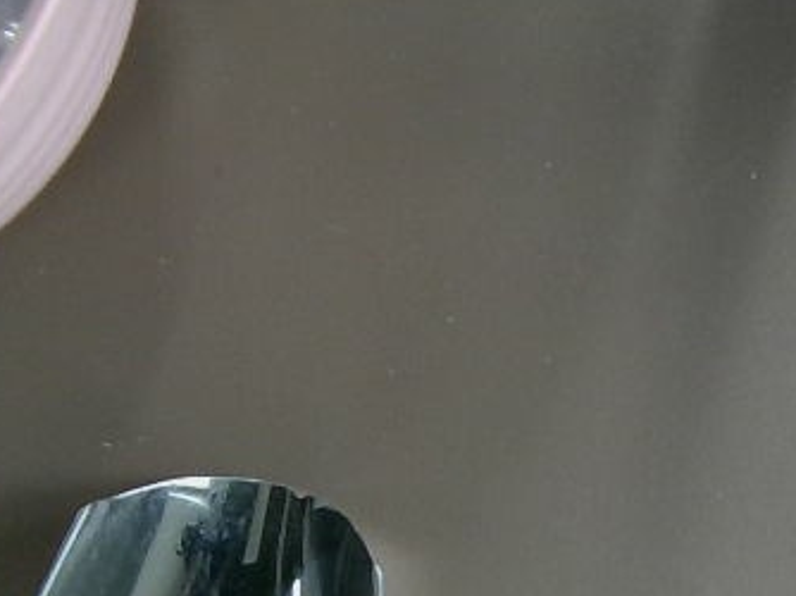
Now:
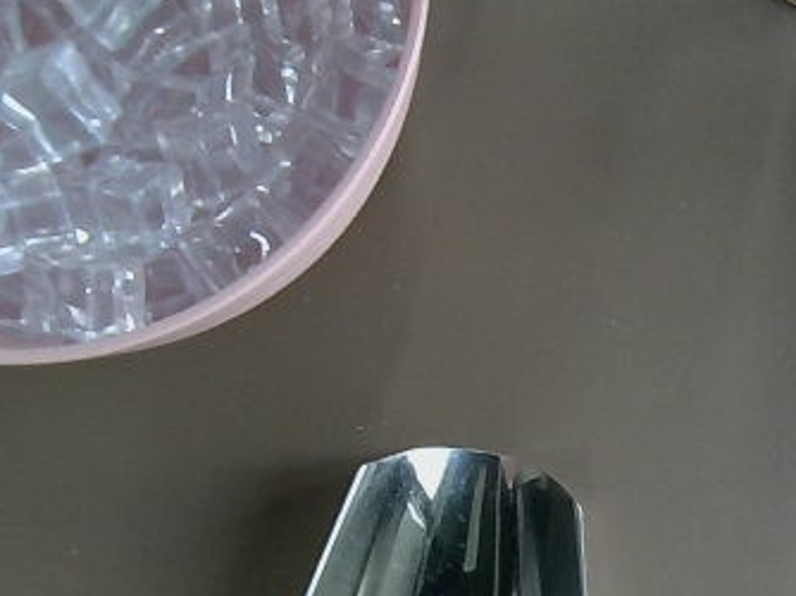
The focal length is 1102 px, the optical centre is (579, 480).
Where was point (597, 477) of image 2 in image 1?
[421, 522]
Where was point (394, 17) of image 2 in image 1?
out of view
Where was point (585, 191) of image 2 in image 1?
[419, 141]
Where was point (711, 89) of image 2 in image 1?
[593, 10]
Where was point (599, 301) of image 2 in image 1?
[433, 288]
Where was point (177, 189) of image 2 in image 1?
out of view
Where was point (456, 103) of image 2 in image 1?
[251, 14]
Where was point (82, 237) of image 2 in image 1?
out of view
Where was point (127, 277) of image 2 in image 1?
out of view
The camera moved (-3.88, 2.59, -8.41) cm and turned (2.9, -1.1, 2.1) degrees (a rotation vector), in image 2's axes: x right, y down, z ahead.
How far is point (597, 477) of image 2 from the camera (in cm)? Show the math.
In image 1: (421, 522)
Lens distortion: small
With the camera's turn undone = (421, 522) rotated by (-2.9, 1.1, -2.1) degrees = (445, 583)
Shift in x = 445 − 597 = -152 px
Pixels from centre = 445 − 579 = -134 px
Depth = (focal length × move right − pixels from centre × move ahead) / shift = (1102 × (-3.88) − (-134) × (-8.41)) / (-152) = (-4275.76 − 1126.94) / (-152) = -5402.7 / (-152) = 35.5 cm
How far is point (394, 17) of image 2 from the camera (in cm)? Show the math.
In image 1: out of view, so can't triangulate
Depth ≈ 30.3 cm
